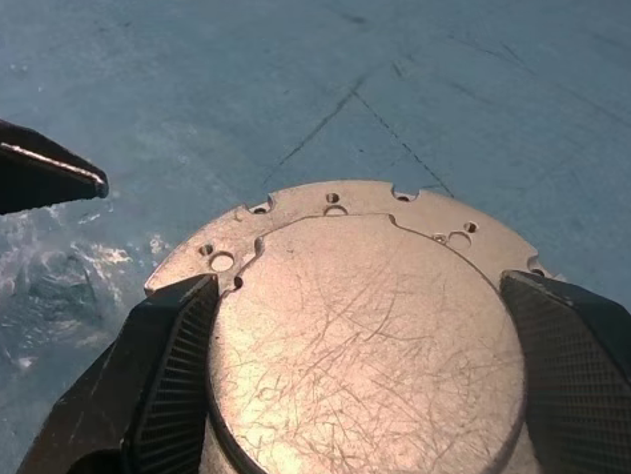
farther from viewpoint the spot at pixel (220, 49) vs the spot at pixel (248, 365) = the spot at pixel (220, 49)
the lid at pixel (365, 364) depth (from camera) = 93 millimeters
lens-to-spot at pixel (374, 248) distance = 109 millimeters
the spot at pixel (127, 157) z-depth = 188 millimeters
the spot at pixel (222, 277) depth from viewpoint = 108 millimeters
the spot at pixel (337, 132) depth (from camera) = 203 millimeters
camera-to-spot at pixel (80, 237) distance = 167 millimeters
